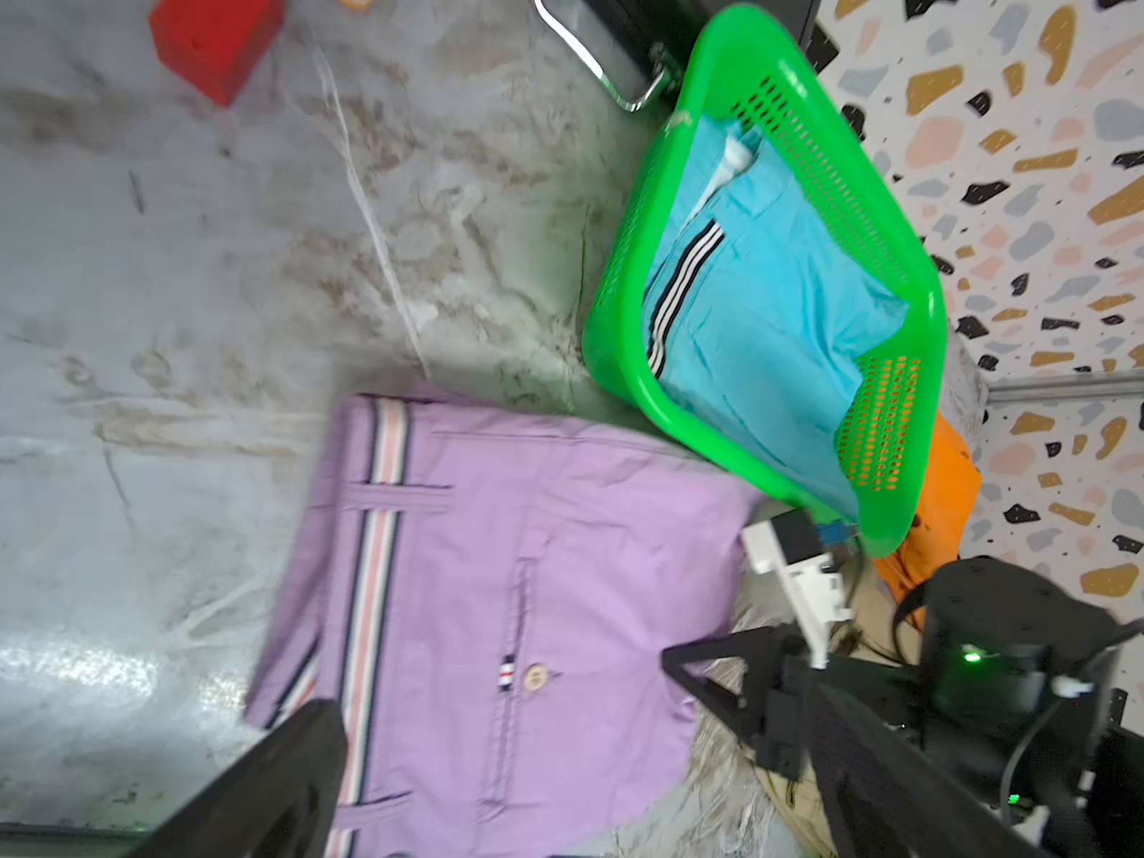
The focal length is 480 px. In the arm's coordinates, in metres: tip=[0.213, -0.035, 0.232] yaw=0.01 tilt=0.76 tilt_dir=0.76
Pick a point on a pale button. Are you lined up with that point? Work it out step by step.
Pale button: pixel (535, 677)
Where the gripper would land if lowered vertically: (379, 551)
Gap right in the picture ≈ 0.089 m
Gap up in the picture ≈ -0.082 m
Picture right, in the arm's axes = (cos(yaw), sin(yaw)) = (cos(0.01), sin(0.01)) = (1.000, 0.010)
Picture up, in the arm's axes = (-sin(yaw), cos(yaw)) = (-0.010, 1.000)
Move = gap right × picture right + gap up × picture up = 0.089 × (1.000, 0.010) + (-0.082) × (-0.010, 1.000) = (0.090, -0.081) m
Goal = tip + move = (0.213, -0.035) + (0.090, -0.081) = (0.303, -0.116) m
Distance to move = √(0.090² + (-0.081)²) = 0.121 m
Lined up (within 0.02 m)? 0.121 ≥ 0.02, so no
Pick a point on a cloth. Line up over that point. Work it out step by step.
Cloth: pixel (515, 549)
Where the gripper would land if lowered vertically: (379, 551)
Gap right in the picture ≈ 0.072 m
Gap up in the picture ≈ -0.007 m
Picture right, in the arm's axes = (cos(yaw), sin(yaw)) = (cos(0.01), sin(0.01)) = (1.000, 0.010)
Picture up, in the arm's axes = (-sin(yaw), cos(yaw)) = (-0.010, 1.000)
Move = gap right × picture right + gap up × picture up = 0.072 × (1.000, 0.010) + (-0.007) × (-0.010, 1.000) = (0.072, -0.006) m
Goal = tip + move = (0.213, -0.035) + (0.072, -0.006) = (0.285, -0.041) m
Distance to move = √(0.072² + (-0.006)²) = 0.072 m
Already lined up (within 0.02 m)? 0.072 ≥ 0.02, so no
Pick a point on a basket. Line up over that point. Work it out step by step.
Basket: pixel (749, 76)
Where the gripper would land if lowered vertically: (379, 551)
Gap right in the picture ≈ 0.221 m
Gap up in the picture ≈ 0.280 m
Picture right, in the arm's axes = (cos(yaw), sin(yaw)) = (cos(0.01), sin(0.01)) = (1.000, 0.010)
Picture up, in the arm's axes = (-sin(yaw), cos(yaw)) = (-0.010, 1.000)
Move = gap right × picture right + gap up × picture up = 0.221 × (1.000, 0.010) + 0.280 × (-0.010, 1.000) = (0.218, 0.282) m
Goal = tip + move = (0.213, -0.035) + (0.218, 0.282) = (0.431, 0.247) m
Distance to move = √(0.218² + 0.282²) = 0.356 m
Already lined up (within 0.02 m)? 0.356 ≥ 0.02, so no
